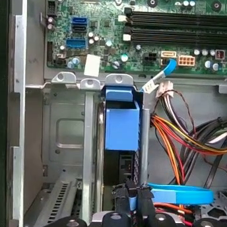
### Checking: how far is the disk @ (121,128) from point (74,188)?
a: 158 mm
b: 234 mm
a

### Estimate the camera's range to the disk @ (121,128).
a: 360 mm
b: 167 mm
b

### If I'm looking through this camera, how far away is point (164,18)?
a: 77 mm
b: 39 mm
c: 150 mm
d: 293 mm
d

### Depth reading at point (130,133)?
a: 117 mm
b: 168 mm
b

